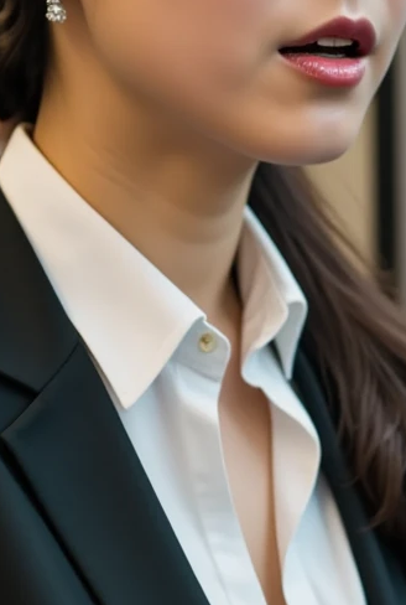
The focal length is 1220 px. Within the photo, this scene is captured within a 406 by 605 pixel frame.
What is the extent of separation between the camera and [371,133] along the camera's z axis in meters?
2.47

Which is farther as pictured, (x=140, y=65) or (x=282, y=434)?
(x=282, y=434)

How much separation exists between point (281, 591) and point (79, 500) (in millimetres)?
222

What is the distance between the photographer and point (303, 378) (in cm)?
118

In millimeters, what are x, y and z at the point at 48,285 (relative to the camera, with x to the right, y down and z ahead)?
(-123, -14, 981)

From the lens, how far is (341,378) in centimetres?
119

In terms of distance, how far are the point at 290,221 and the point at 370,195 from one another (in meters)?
1.28

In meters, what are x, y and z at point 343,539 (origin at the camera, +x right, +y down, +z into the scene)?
(0.13, 0.22, 1.12)

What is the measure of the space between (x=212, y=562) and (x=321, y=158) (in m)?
0.33

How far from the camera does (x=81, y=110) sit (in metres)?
1.01

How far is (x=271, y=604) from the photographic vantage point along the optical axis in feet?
3.38

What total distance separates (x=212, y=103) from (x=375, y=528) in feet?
1.52

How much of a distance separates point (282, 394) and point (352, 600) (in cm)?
19

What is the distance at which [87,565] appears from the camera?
883 mm

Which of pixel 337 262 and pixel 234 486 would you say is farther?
pixel 337 262

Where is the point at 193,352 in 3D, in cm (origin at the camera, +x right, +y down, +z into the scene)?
(-1, 4, 102)

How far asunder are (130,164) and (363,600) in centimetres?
43

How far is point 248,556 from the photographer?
968mm

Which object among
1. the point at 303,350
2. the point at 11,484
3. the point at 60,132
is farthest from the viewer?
the point at 303,350

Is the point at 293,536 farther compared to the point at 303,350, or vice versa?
the point at 303,350

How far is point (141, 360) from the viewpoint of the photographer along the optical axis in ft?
3.22

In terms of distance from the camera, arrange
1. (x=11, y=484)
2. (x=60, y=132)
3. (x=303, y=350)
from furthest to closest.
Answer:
(x=303, y=350) > (x=60, y=132) > (x=11, y=484)

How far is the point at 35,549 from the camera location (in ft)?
2.84
